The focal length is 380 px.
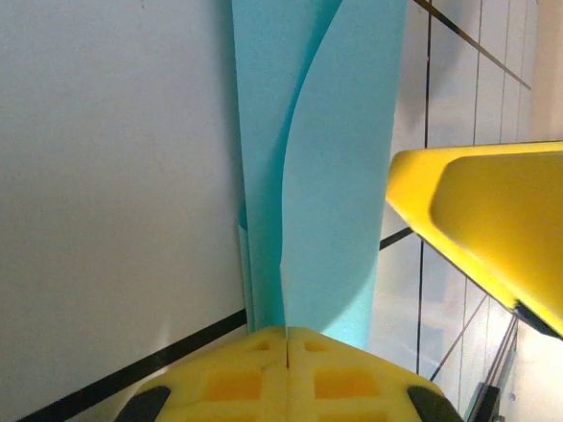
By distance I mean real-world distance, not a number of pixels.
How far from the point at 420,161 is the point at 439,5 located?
0.11 m

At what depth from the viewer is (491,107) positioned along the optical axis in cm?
29.7

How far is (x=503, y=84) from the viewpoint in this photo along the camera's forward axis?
324mm

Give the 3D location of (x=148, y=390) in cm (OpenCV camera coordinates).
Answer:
(-2.2, 3.0, 6.3)

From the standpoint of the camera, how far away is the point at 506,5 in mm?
310

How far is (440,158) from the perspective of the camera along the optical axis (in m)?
0.11

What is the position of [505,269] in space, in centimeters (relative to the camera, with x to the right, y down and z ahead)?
(4.1, 1.1, 6.9)

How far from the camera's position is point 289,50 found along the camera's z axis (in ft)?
0.30

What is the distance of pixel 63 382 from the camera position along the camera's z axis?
0.06m

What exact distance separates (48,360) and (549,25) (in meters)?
0.66

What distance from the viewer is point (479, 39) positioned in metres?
0.25

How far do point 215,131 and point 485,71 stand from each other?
264 millimetres

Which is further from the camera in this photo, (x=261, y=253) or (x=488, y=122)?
(x=488, y=122)

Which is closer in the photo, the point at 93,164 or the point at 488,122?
the point at 93,164

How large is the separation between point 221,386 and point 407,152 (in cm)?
8.4

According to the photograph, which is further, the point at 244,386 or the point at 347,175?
the point at 347,175

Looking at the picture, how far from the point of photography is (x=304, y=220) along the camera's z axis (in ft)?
0.33

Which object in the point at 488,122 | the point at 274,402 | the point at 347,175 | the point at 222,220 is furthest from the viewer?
the point at 488,122

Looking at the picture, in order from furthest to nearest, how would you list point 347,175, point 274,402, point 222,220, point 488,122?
point 488,122
point 347,175
point 222,220
point 274,402

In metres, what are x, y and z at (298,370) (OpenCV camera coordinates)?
(0.003, 0.029, 0.070)

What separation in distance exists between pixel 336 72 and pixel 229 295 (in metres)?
0.06

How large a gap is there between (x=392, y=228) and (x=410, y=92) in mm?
59

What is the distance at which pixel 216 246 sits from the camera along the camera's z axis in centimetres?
8.3
